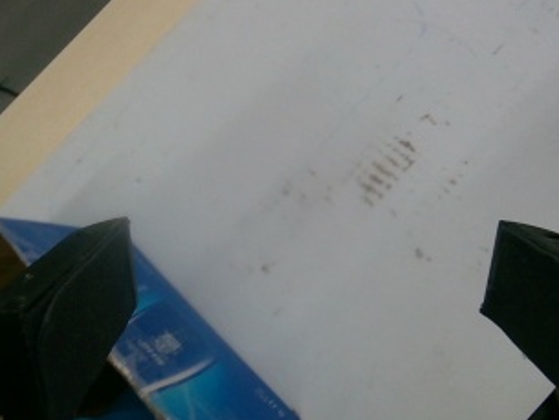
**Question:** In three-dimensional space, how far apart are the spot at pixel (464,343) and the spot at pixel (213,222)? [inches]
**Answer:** 10.1in

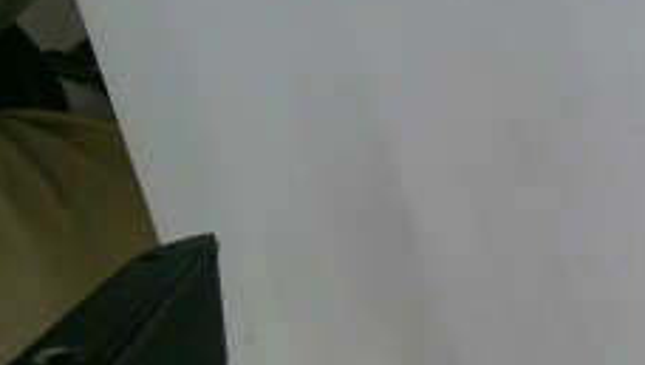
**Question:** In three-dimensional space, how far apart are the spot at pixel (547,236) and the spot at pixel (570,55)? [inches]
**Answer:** 2.8in

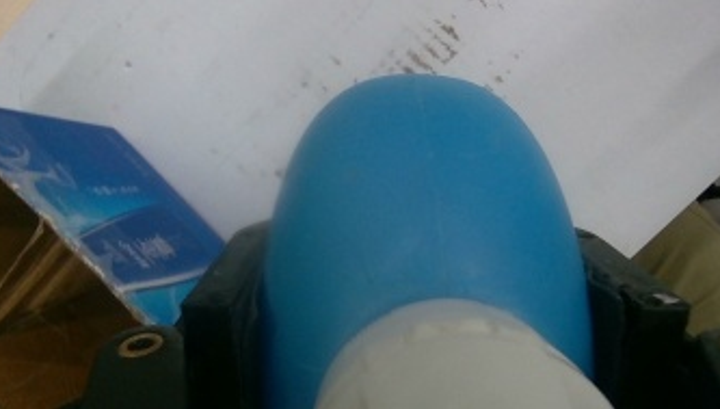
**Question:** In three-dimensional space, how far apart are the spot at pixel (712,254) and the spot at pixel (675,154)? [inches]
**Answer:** 7.6in

